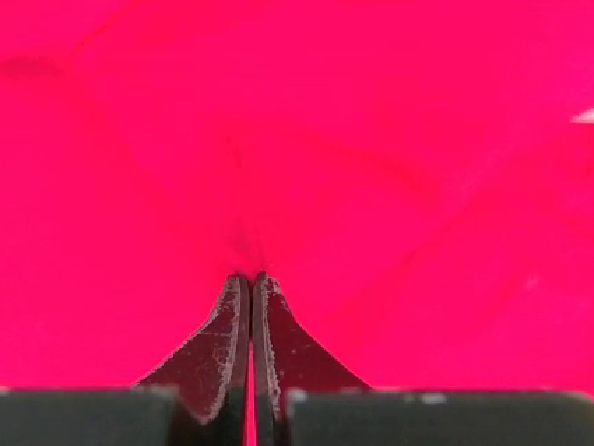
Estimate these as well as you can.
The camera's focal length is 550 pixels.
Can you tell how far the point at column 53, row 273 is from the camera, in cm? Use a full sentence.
The point at column 53, row 273 sits 17.7 cm from the camera.

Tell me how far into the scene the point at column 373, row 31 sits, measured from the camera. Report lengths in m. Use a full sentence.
Along the camera's viewing axis, the point at column 373, row 31 is 0.189 m out.

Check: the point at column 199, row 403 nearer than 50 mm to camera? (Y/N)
N.

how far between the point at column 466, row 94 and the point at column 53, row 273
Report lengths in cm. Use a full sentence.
A straight line from the point at column 466, row 94 to the point at column 53, row 273 would be 15.4 cm long.

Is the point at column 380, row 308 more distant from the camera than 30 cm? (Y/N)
N.

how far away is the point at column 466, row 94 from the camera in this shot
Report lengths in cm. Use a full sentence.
The point at column 466, row 94 has a depth from the camera of 19.3 cm.

